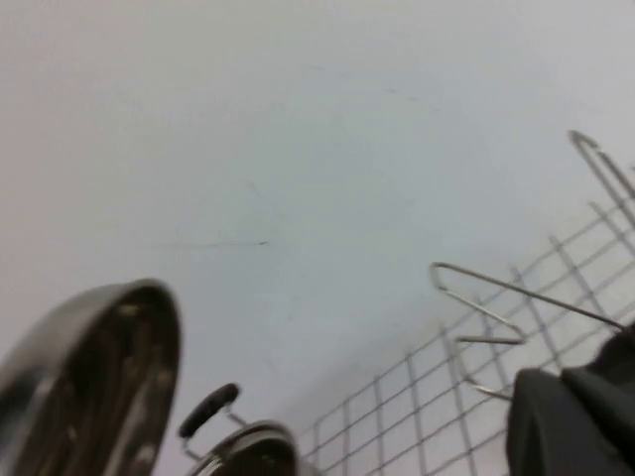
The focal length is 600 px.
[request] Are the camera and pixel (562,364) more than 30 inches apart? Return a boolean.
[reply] False
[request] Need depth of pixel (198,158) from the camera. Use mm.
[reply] 529 millimetres.
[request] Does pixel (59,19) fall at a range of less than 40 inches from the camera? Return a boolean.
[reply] True
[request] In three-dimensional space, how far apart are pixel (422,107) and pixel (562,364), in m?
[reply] 0.228 metres.
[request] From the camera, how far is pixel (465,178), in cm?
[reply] 52.4 centimetres.
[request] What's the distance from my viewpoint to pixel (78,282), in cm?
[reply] 59.8 centimetres.
